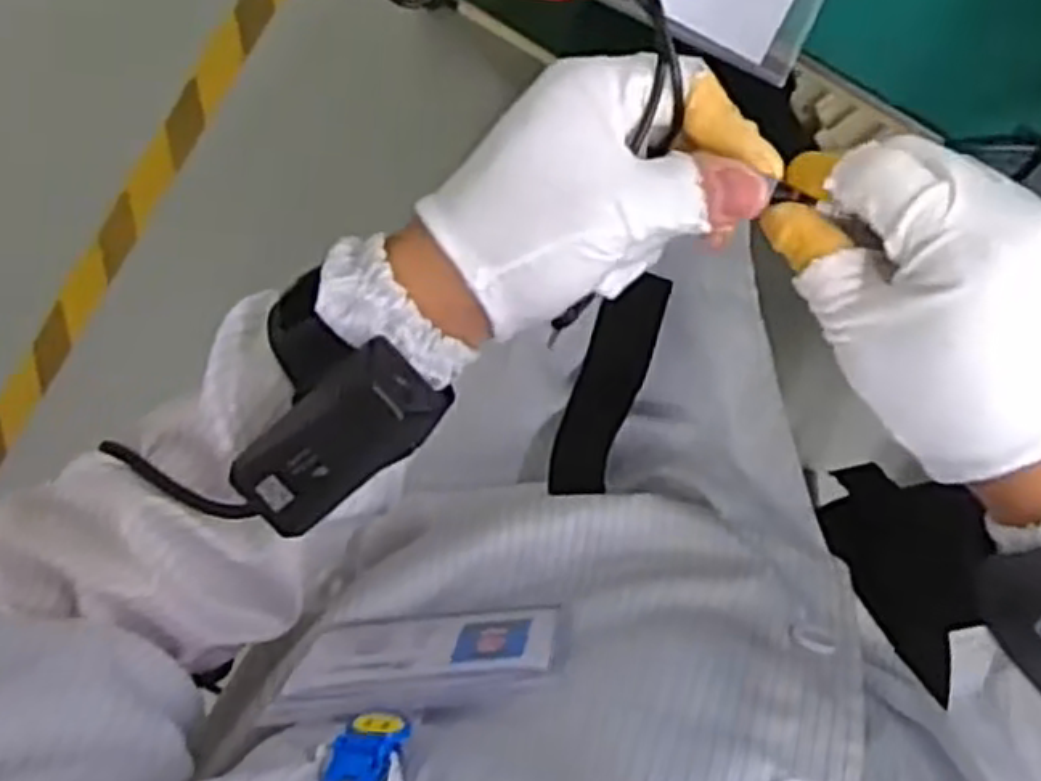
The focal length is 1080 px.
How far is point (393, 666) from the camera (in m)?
0.37
